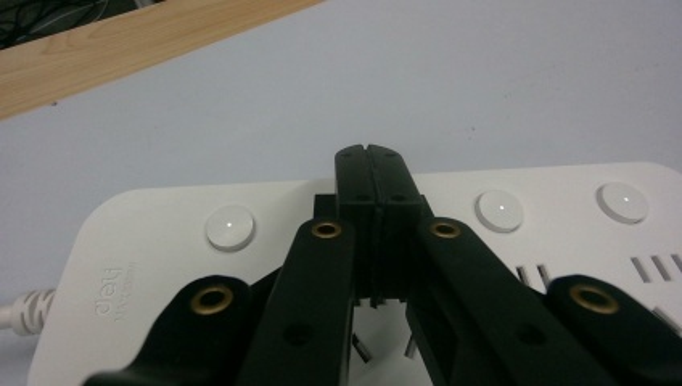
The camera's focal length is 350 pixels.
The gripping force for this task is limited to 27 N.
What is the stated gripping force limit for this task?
27 N
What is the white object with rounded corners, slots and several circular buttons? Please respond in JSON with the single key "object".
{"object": "power strip"}
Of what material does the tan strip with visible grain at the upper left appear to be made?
It appears to be made of wood.
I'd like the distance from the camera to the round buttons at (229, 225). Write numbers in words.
ten centimetres
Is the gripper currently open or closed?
The gripper is closed.
